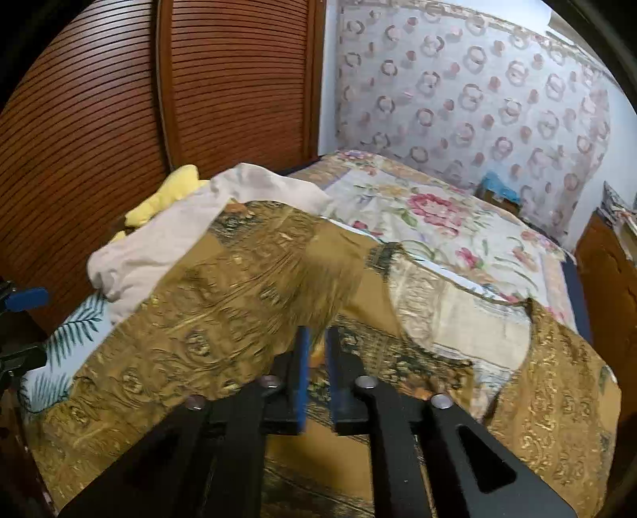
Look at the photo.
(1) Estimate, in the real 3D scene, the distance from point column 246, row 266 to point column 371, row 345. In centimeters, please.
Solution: Somewhere around 11.1 centimeters.
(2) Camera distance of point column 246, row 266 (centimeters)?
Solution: I'd estimate 18.7 centimeters.
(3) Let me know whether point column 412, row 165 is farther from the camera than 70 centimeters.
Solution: yes
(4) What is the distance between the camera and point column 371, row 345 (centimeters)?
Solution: It's roughly 16.6 centimeters from the lens.
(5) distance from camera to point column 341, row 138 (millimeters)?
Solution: 1849 millimeters, roughly.
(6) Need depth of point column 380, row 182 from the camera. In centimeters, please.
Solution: I'd say 102.1 centimeters.
